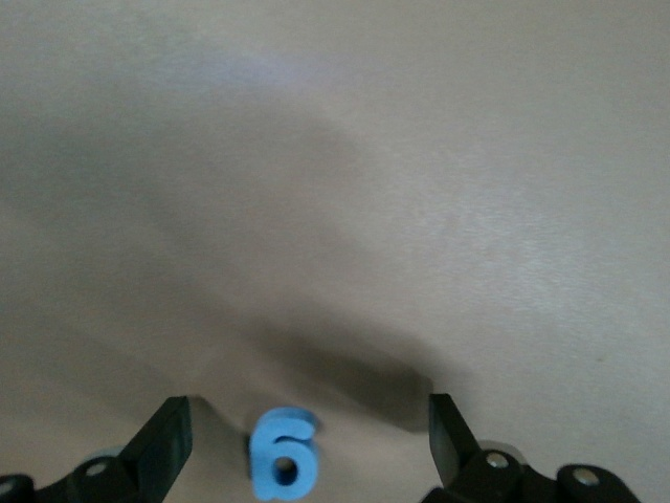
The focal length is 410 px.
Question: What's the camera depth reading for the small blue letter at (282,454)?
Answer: 5.6 inches.

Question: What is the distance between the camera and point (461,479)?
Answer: 3.8 inches.

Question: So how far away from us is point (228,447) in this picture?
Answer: 6.0 inches.

